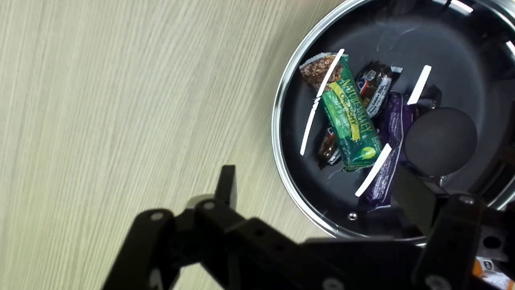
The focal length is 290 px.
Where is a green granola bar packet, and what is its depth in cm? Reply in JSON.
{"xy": [358, 140], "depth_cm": 30.9}
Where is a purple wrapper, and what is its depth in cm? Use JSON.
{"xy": [397, 113], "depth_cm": 31.8}
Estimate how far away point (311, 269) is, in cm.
7.4
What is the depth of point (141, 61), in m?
0.35
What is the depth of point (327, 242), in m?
0.10
